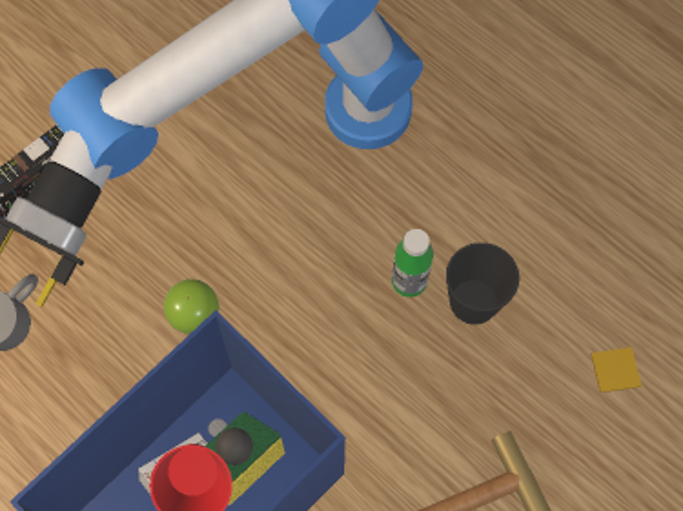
The camera sees the cup seen at <190, 486> at a depth of 4.4 ft.
Between the ball seen at <234, 446> and the spot at <288, 286>, the nearer to the camera turns out to be the ball seen at <234, 446>.
The segment joining the spot at <135, 404> and the spot at <288, 286> has a length of 1.0 ft.
Looking through the camera, the spot at <270, 488> is about 4.7 ft away.
